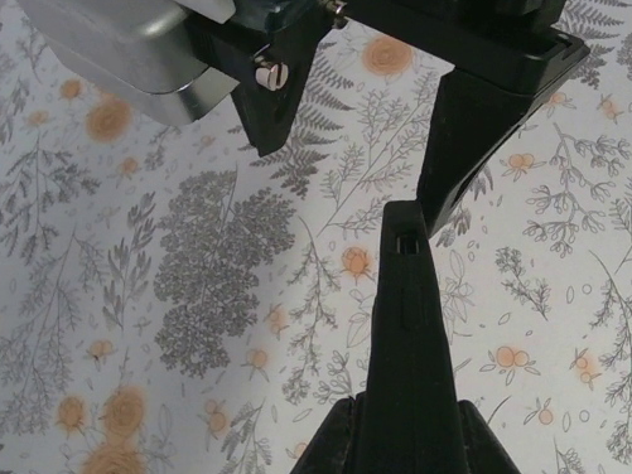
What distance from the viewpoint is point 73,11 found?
10.1 cm

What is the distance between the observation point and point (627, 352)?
0.313 metres

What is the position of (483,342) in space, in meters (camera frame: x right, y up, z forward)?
(0.108, -0.068, 0.339)

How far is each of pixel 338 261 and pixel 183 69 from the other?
287 mm

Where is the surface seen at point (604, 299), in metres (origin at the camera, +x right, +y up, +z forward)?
(0.185, -0.040, 0.327)

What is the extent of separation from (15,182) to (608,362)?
47.2 centimetres

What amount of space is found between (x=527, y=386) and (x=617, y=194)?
0.144 metres

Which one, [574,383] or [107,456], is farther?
[107,456]

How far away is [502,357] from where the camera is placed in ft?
1.091

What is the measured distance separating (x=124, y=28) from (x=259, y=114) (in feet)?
0.368

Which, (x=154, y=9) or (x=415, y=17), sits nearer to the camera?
(x=154, y=9)

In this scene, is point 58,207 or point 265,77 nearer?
point 265,77

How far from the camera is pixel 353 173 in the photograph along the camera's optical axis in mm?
404

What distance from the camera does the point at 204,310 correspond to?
399 millimetres

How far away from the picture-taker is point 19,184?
18.97 inches

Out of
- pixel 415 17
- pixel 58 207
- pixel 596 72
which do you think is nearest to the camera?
pixel 415 17

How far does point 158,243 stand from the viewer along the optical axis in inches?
16.84

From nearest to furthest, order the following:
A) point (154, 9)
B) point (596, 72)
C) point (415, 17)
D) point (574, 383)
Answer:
point (154, 9) < point (415, 17) < point (574, 383) < point (596, 72)

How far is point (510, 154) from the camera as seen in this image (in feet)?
1.237

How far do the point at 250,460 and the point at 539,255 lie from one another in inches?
9.02

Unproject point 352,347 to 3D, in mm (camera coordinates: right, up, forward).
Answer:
(25, -73, 363)

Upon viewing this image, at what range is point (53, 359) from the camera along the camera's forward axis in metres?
0.417

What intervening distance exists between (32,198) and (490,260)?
0.365 m
